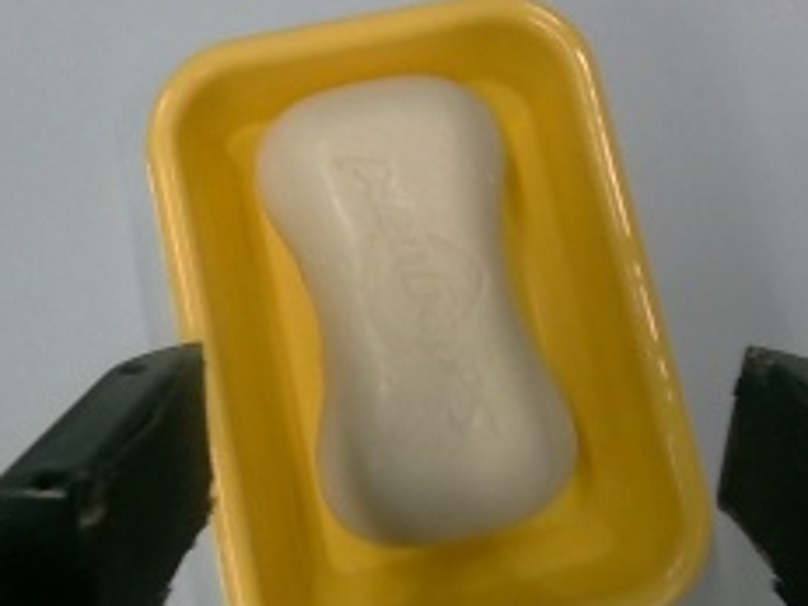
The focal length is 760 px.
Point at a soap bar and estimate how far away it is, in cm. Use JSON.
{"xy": [445, 457], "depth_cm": 14.0}
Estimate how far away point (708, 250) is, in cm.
18.9
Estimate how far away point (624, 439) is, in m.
0.159
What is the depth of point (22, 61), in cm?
19.0
